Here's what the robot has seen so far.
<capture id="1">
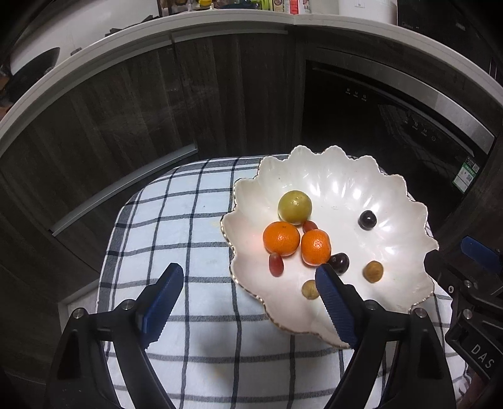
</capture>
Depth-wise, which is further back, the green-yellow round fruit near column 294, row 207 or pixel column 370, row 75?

pixel column 370, row 75

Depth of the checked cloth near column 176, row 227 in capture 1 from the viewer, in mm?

290 millimetres

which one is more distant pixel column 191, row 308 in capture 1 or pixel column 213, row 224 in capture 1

pixel column 213, row 224 in capture 1

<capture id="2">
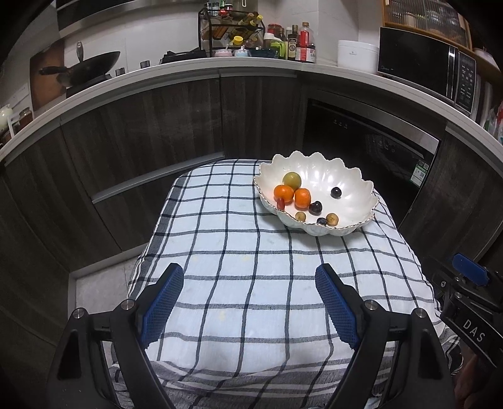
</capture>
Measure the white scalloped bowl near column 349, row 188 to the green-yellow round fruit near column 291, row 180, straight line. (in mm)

159 millimetres

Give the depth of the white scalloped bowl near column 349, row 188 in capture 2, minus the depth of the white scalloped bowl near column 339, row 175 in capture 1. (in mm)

162 millimetres

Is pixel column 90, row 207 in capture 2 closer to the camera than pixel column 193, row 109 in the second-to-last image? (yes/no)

no

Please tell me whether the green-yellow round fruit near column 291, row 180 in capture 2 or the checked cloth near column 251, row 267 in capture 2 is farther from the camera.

the green-yellow round fruit

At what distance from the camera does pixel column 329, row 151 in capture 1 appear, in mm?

287 millimetres

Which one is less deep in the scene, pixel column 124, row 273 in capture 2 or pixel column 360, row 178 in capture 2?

pixel column 360, row 178 in capture 2

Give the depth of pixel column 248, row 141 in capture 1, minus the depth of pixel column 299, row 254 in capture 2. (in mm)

300 millimetres

